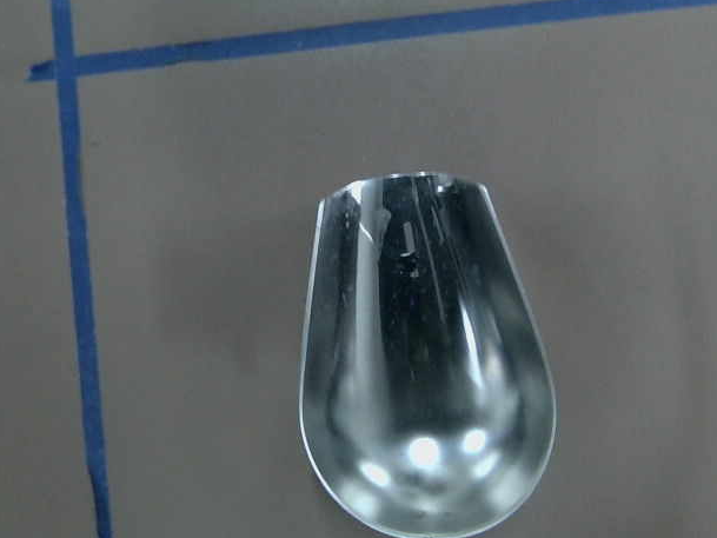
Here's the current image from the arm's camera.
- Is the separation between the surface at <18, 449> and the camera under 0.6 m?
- Yes.
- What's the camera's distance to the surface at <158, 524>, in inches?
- 10.2 in.
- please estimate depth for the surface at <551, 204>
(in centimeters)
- 25.0 cm.
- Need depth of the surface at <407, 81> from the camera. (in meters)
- 0.252 m.
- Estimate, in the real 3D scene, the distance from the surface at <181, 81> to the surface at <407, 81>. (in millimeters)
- 107 mm.
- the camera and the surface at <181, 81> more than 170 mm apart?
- Yes.
